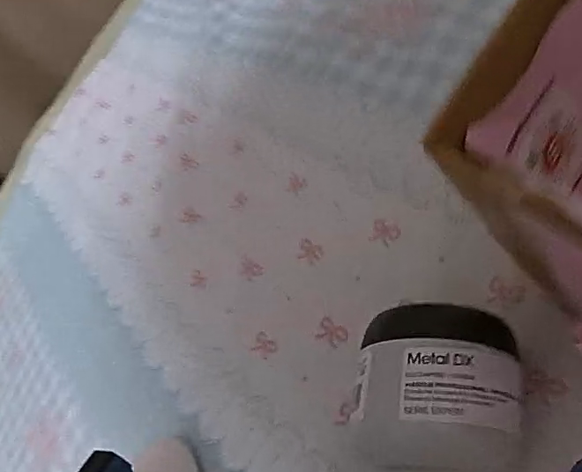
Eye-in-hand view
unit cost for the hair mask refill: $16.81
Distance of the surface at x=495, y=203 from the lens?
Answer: Roughly 113 millimetres from the viewpoint.
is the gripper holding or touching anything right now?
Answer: Nothing that can be seen
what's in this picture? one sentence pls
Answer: A labelled jar on a pastel bow-patterned fabric, next to a brown container with a pink item inside.
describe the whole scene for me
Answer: A jar with a dark lid and a white printed label sits at the lower right on a pale fabric cover. The fabric has small pink bows, fluffy trim, and light blue plain and checked areas. A brown box-like container with something pink in it is at the upper right, and part of a dark-tipped object shows at the bottom left.
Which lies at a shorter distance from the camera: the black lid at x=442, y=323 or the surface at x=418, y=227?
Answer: The black lid at x=442, y=323 is in front.
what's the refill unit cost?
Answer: The refill unit cost is $16.81.
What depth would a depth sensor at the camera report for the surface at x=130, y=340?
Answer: That's 312 millimetres.
